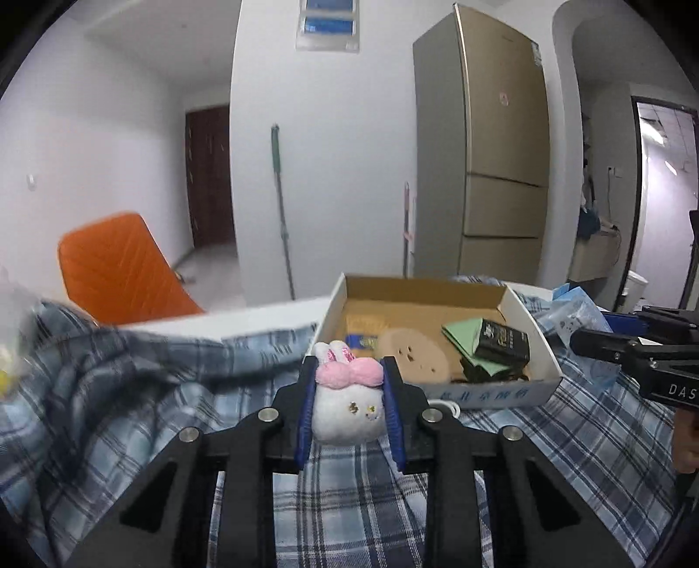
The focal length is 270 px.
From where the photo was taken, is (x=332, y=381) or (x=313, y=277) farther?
(x=313, y=277)

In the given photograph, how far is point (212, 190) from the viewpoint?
3.324 metres

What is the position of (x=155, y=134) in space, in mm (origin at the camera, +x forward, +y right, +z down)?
(2074, -2255, -1865)

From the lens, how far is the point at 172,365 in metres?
0.205

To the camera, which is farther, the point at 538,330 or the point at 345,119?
the point at 345,119

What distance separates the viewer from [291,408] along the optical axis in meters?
0.080

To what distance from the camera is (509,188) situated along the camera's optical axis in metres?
0.914

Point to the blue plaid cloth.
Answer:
(131, 415)

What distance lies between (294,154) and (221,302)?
145.1 centimetres

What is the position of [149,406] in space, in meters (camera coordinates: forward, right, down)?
(0.180, -0.184, 0.103)

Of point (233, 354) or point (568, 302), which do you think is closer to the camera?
point (568, 302)

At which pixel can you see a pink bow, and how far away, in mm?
(336, 375), 98 mm

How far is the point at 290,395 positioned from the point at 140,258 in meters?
0.841

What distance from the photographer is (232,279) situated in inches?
100.76

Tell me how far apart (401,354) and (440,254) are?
1062 millimetres

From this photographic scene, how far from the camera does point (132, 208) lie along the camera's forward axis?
1.854 meters

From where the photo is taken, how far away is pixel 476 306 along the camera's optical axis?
0.356 metres

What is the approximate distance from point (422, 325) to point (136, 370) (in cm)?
31.9

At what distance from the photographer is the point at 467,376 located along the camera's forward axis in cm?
22.7
